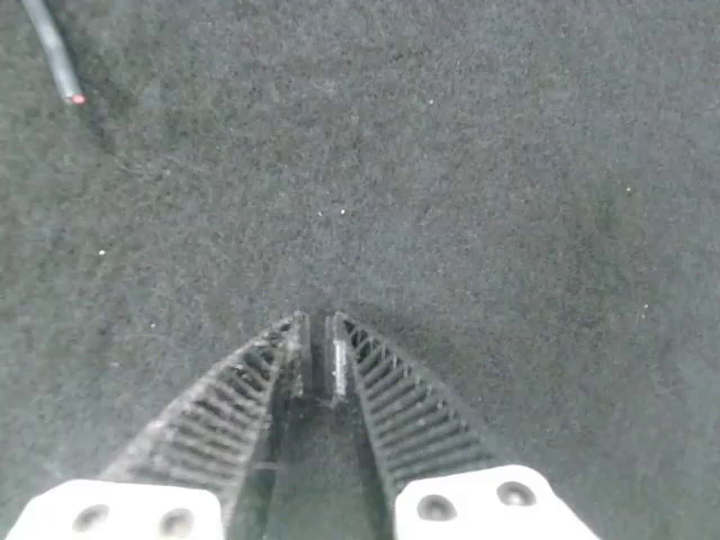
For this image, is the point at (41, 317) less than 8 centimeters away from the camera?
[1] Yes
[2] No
[2]
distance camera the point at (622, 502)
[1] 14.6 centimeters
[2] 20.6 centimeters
[1]
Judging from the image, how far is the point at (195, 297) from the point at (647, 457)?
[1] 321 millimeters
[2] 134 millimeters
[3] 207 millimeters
[2]
